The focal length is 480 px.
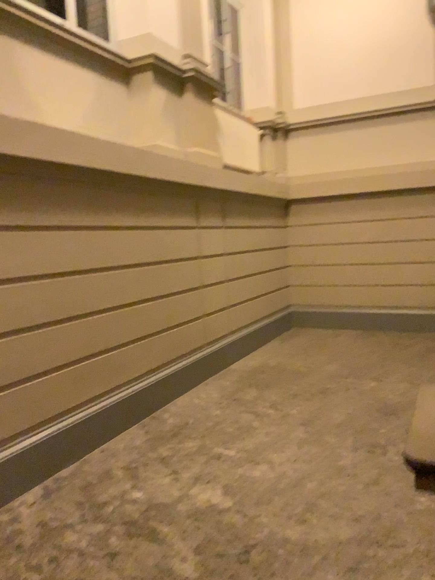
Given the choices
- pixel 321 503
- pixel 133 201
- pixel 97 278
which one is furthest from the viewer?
pixel 133 201

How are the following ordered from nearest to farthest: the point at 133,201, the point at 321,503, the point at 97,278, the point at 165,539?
the point at 165,539
the point at 321,503
the point at 97,278
the point at 133,201

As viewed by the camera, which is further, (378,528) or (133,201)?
(133,201)

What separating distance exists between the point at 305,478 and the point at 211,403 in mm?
1502

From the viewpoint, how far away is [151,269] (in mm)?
4195

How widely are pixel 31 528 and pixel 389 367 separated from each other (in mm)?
3587

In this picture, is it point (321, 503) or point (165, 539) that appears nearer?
point (165, 539)

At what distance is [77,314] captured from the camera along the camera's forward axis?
10.9 feet

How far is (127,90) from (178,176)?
0.91 meters

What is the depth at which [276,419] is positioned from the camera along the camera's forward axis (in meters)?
3.74

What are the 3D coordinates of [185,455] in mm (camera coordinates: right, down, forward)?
(-205, 1144, 3207)

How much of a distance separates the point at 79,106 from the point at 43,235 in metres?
1.46

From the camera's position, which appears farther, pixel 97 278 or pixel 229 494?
pixel 97 278

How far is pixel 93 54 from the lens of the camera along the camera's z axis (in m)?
4.00

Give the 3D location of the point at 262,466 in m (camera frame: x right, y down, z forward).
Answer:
(0.29, 1.13, 2.98)

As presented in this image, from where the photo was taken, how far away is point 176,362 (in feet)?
14.9

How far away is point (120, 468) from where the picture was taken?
3.05 meters

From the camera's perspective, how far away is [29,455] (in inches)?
113

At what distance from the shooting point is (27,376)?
2.93m

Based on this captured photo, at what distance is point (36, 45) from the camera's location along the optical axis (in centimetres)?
349

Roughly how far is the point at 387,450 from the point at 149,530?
5.23 ft

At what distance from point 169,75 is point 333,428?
3.50m

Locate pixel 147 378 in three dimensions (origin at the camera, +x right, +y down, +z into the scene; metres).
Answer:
(-0.59, 0.81, 4.11)
